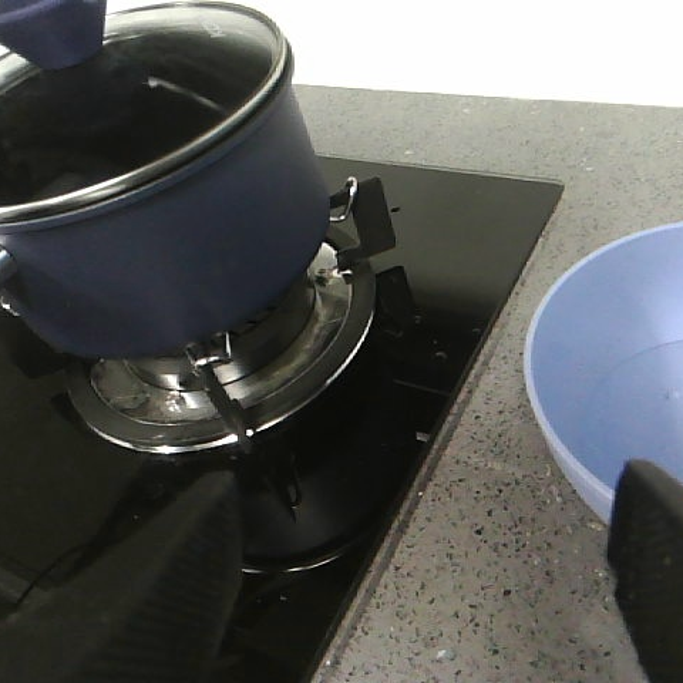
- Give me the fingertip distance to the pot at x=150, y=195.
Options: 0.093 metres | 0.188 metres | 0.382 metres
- 0.188 metres
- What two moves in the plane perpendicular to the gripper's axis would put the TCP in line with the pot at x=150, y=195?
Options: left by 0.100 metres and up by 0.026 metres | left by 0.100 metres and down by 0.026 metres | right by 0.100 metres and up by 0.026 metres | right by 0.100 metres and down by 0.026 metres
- left by 0.100 metres and up by 0.026 metres
